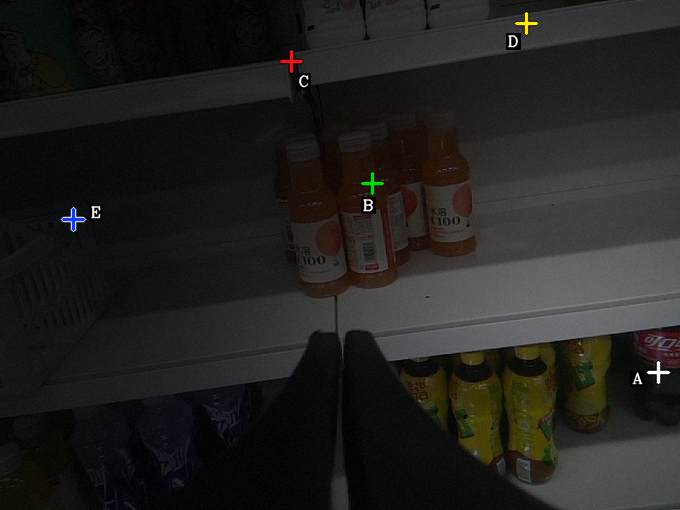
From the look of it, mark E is 647 millimeters from the camera.
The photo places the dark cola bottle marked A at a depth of 745 millimeters.
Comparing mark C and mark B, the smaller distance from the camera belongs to mark C.
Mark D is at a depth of 454 millimeters.
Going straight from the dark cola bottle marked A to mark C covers 661 millimeters.
